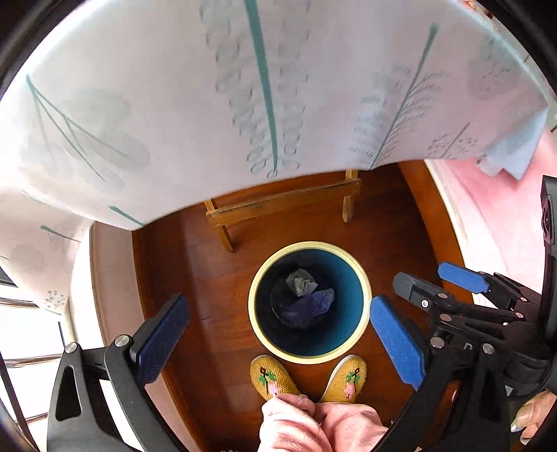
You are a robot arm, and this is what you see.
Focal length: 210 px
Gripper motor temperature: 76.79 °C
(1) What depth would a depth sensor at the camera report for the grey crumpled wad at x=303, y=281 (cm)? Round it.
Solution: 58
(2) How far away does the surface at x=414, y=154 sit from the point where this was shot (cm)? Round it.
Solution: 16
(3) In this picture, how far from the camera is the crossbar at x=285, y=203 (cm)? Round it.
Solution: 54
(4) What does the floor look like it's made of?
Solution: The floor looks like it's made of dark, reddish-brown wood.
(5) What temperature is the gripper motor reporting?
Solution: The gripper motor is reporting 76.79 °C.
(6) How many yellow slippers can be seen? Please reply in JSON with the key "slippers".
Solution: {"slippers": 2}
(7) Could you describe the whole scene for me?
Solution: The view looks down past pale, leaf-patterned fabric to a dark reddish-brown floor, where a round container with a cream rim holds some crumpled items. Someone in pink trousers and yellow patterned slippers stands just below it. Black gripper jaws with blue pads reach in from both sides.
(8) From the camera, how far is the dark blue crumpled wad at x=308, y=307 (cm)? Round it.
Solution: 56
